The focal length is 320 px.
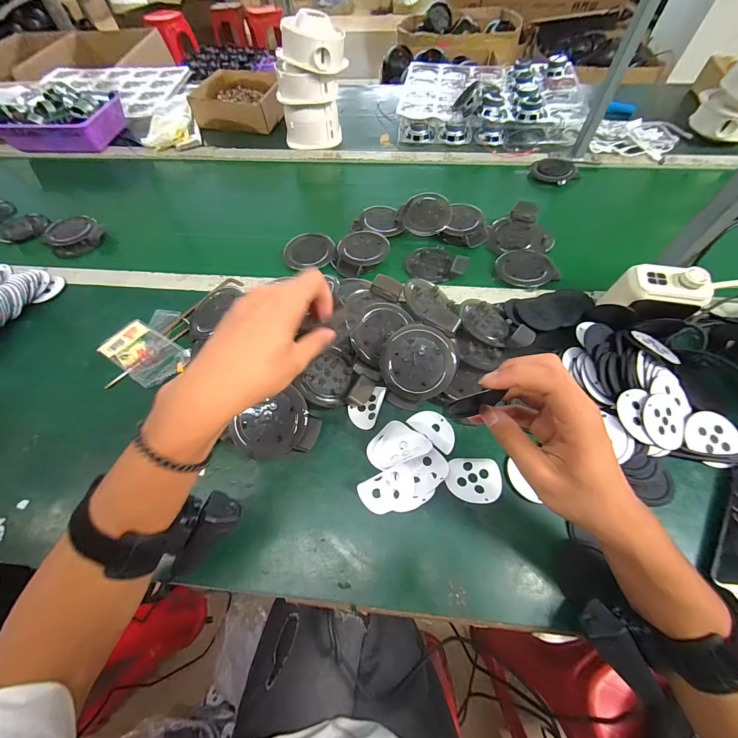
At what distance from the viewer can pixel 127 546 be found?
220mm

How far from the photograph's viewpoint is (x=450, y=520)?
1.099 feet

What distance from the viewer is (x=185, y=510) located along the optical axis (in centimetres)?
26.1

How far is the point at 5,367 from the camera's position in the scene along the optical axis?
0.460m

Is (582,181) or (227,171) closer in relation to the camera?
(582,181)

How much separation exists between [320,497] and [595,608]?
0.269 metres

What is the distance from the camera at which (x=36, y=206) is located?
2.811ft

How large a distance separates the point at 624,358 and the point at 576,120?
0.717 m

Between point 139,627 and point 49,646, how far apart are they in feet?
2.288

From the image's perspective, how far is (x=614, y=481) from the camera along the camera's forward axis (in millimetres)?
228

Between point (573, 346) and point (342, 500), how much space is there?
1.163ft

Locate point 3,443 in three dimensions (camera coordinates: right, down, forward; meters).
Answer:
(-0.465, 0.095, 0.402)

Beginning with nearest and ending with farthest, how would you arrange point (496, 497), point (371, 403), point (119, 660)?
point (496, 497), point (371, 403), point (119, 660)

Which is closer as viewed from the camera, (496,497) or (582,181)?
(496,497)

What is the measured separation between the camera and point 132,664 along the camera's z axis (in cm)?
70.4

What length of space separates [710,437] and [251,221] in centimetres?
108.7

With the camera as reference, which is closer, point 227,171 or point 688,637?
point 688,637

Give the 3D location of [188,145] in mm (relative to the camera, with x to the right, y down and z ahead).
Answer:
(-440, -546, 771)

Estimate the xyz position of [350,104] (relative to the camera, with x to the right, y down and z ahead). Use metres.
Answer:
(-0.054, -0.766, 0.914)

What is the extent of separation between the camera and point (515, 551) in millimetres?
324

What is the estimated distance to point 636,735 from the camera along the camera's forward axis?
43.5 centimetres

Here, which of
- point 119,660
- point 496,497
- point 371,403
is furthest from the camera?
point 119,660

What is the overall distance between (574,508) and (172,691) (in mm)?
1137
